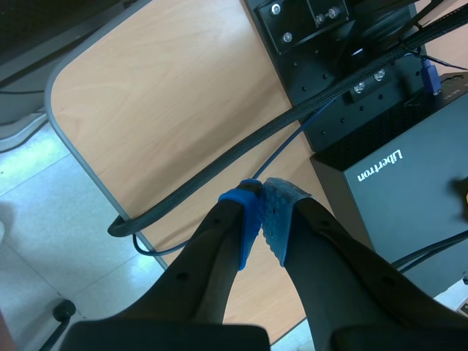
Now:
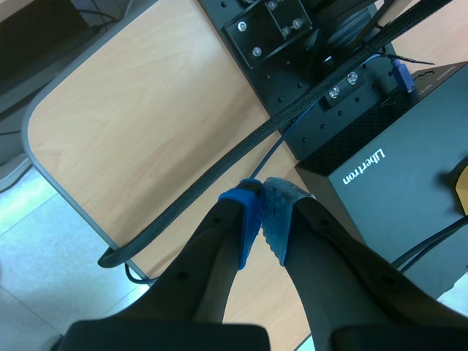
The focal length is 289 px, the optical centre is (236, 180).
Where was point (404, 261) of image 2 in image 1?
[406, 262]
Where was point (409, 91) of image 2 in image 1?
[435, 93]
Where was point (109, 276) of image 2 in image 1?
[109, 243]
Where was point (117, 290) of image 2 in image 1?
[116, 256]
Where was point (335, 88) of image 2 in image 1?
[361, 84]
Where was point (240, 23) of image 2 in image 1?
[274, 6]
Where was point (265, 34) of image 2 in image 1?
[297, 20]
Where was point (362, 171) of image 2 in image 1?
[377, 170]
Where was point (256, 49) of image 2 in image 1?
[287, 34]
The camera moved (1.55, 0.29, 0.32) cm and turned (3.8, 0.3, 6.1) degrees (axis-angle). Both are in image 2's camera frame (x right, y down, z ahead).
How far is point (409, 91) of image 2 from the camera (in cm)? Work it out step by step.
Match in image 1: (435, 93)
Lens distortion: small
With the camera's turn undone = (435, 93) rotated by (-3.8, -0.3, -6.1) degrees = (420, 94)
Parallax in x = 420 − 409 = 11 px
Pixels from centre = 420 − 236 = 184 px
Depth = (focal length × move right − pixels from centre × move ahead) ÷ parallax = (289 × 1.55 − 184 × 0.32) ÷ 11 = (447.95 − 58.88) ÷ 11 = 389.07 ÷ 11 = 35.4 cm
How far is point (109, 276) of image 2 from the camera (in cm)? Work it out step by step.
Match in image 1: (109, 243)
Lens distortion: small
With the camera's turn undone = (109, 243) rotated by (-3.8, -0.3, -6.1) degrees = (113, 277)
Parallax in x = 113 − 109 = 4 px, too small to triangulate
Estimated depth ≈ 108.5 cm
